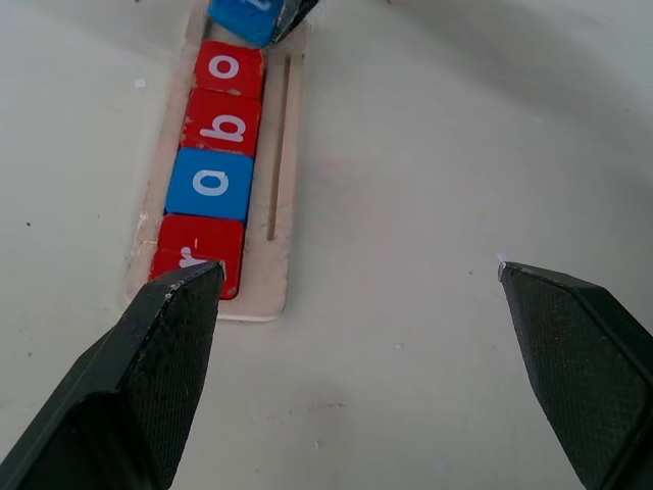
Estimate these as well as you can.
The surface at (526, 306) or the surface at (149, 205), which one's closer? the surface at (526, 306)
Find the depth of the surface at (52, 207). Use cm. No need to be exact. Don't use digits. sixteen centimetres
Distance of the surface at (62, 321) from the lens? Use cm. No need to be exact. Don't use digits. fourteen centimetres
